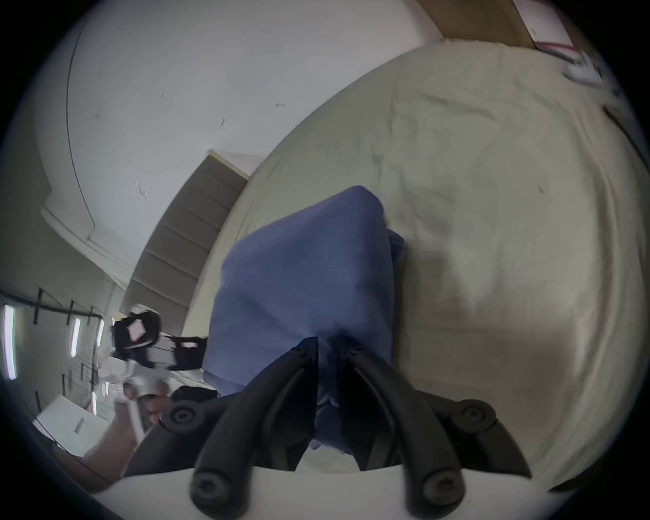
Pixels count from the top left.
As the crow flies, the surface at <463, 203> to the surface at <362, 291> is 3.9 in.
Between the surface at <362, 291> and the surface at <254, 174>, the object deeper in the scene is the surface at <254, 174>.
Measured in 3D, the distance from the surface at <362, 322> to the surface at <254, 174> is 46.1 in.
From the look of it, the surface at <276, 141> is 40.5 in from the camera.
The distance from the camera to the surface at <362, 322> is 4.0 in.
Looking through the camera, the surface at <401, 311> is about 4.6 in away.
distance from the surface at <449, 408> to the surface at <276, 141> is roughly 51.7 in
The depth of the surface at <463, 203> is 4.4 in.
